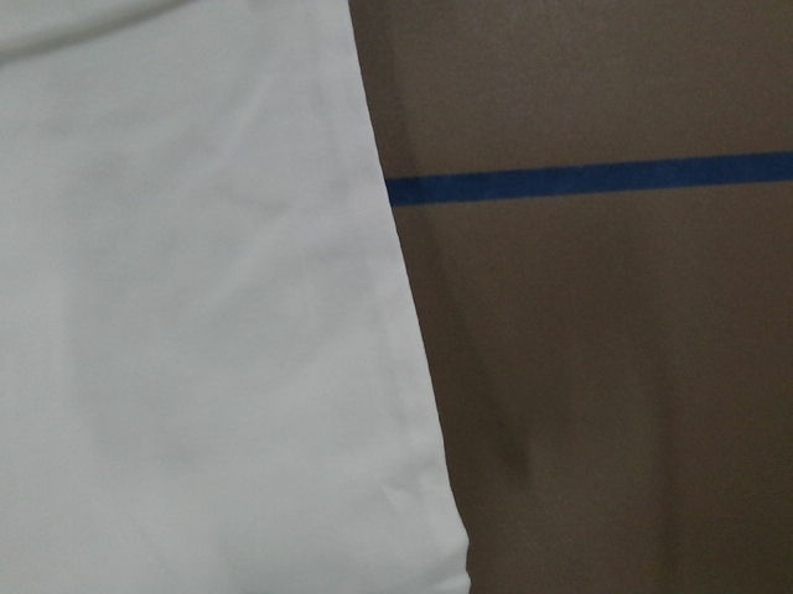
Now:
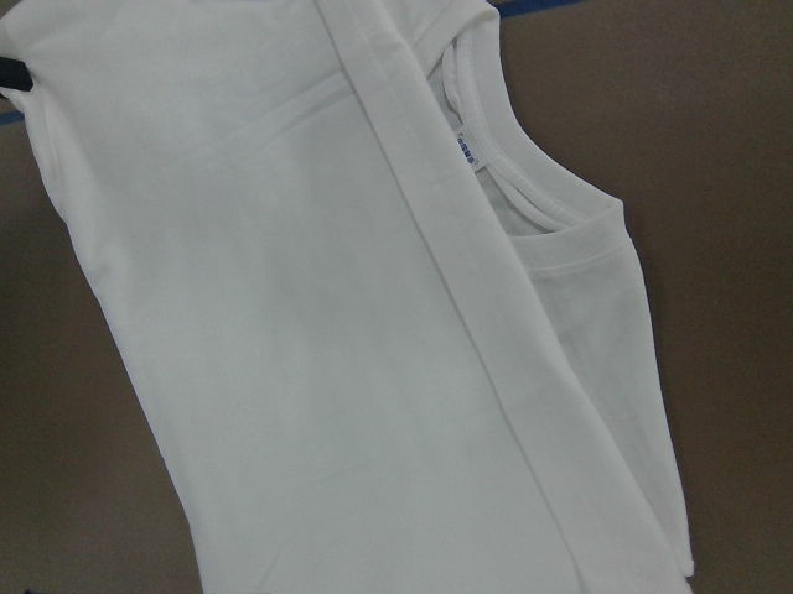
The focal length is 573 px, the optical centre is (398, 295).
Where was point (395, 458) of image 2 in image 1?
out of view
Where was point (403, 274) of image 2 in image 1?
out of view
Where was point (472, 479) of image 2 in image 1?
out of view
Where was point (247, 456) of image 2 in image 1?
out of view
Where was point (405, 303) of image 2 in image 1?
out of view
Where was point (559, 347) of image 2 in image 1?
out of view
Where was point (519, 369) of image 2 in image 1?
out of view
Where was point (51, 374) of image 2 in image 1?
out of view
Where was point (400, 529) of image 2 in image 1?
out of view
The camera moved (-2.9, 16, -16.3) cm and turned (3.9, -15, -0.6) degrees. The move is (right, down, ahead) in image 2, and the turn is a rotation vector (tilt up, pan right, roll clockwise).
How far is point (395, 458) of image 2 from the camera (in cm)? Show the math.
In image 1: out of view, so can't triangulate
Estimated depth ~ 34.9 cm
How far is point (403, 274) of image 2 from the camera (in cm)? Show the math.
In image 1: out of view, so can't triangulate
Estimated depth ~ 35.3 cm
